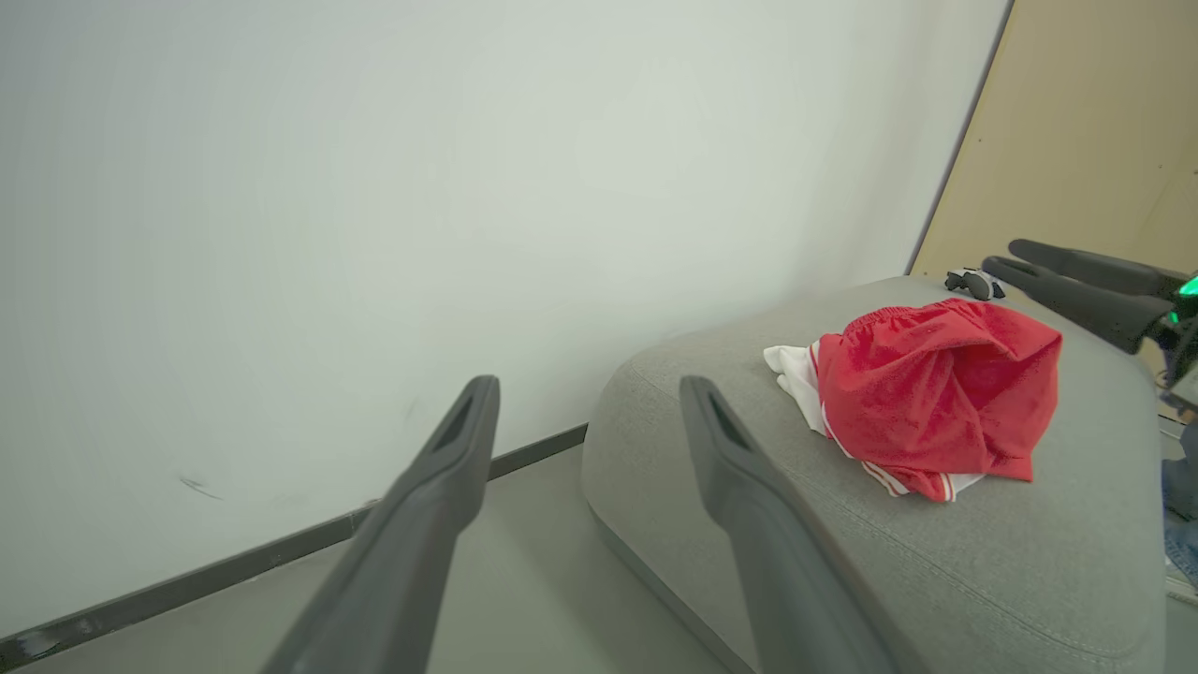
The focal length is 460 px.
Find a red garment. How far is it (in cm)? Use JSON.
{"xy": [938, 371], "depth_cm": 36.5}
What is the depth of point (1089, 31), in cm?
129.1
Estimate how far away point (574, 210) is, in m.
0.742
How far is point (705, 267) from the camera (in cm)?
102.7
